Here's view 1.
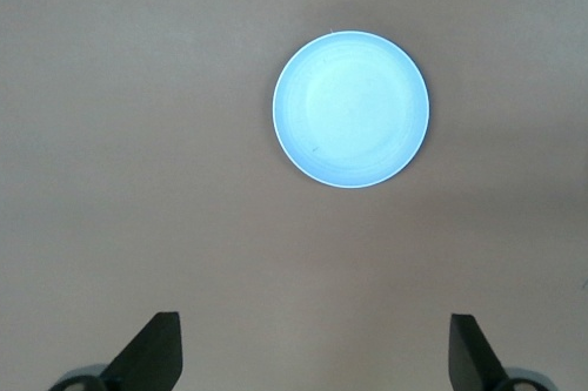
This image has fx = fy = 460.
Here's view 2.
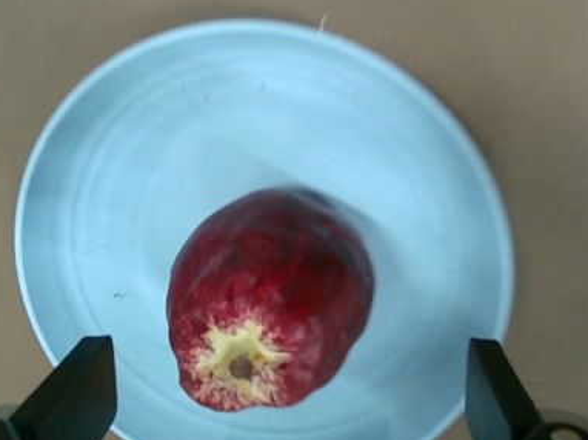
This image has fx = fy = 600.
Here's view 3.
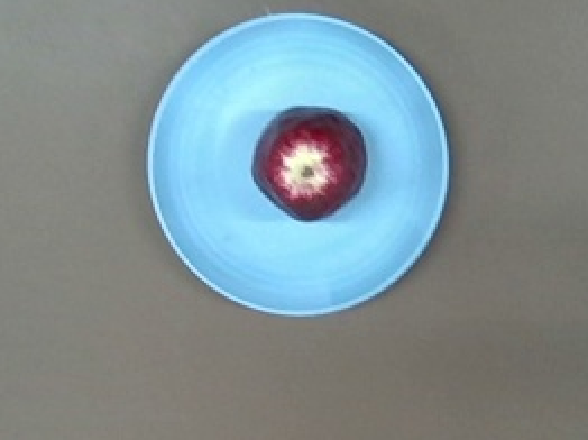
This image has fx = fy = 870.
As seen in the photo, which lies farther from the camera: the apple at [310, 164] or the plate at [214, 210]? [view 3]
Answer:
the plate
